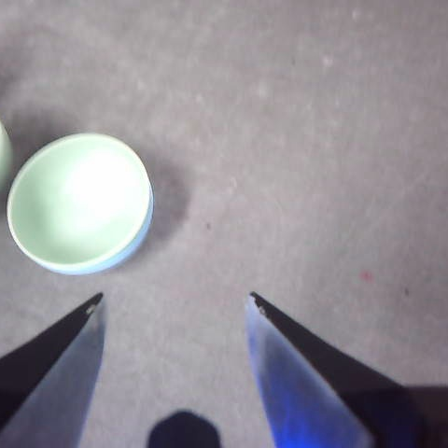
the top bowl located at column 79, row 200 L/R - Left
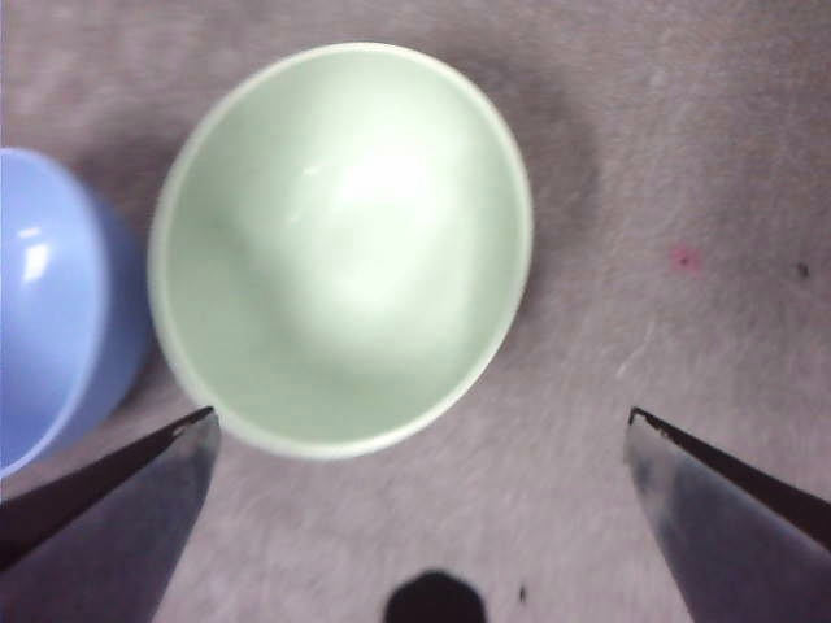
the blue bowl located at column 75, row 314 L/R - Left
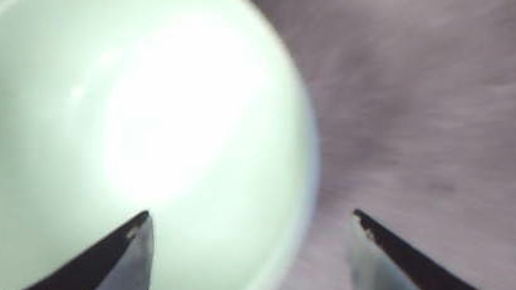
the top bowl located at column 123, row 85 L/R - Left
